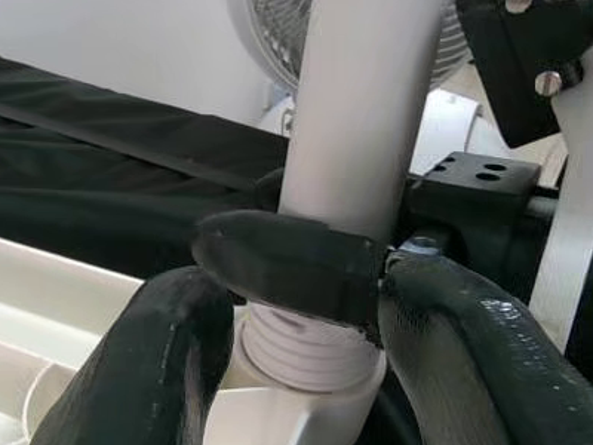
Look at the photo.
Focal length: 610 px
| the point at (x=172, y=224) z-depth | 0.32 meters |
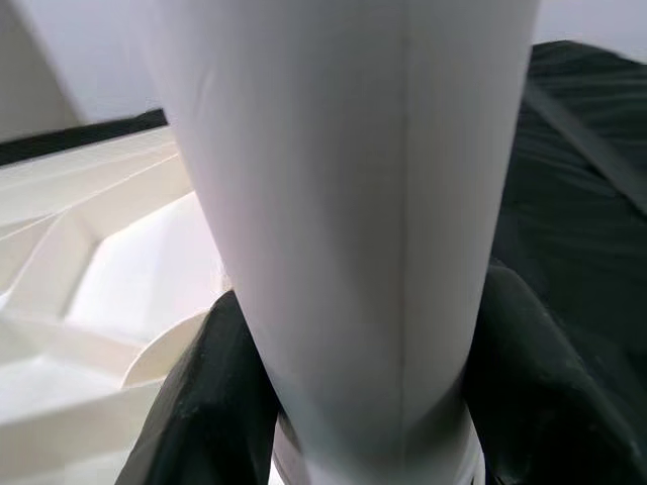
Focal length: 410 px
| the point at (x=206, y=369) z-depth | 0.06 meters |
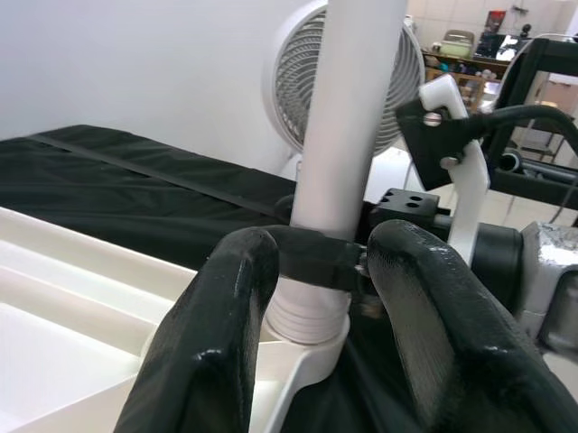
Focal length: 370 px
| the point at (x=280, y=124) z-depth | 0.57 meters |
